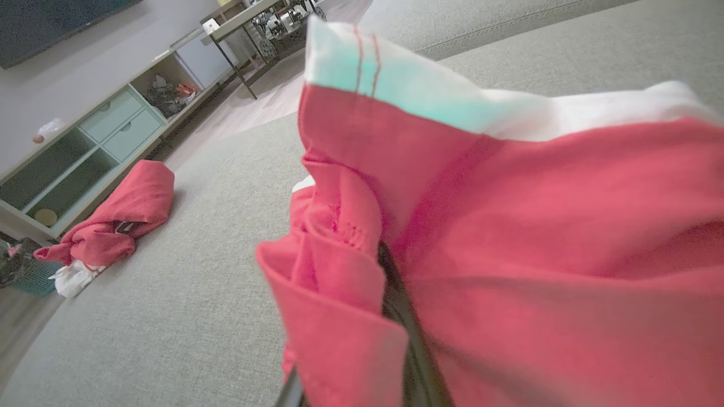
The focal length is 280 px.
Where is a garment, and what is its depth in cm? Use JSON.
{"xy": [94, 243], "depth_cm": 27.5}
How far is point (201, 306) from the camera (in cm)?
19.3
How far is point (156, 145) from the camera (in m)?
2.186
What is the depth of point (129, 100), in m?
1.702
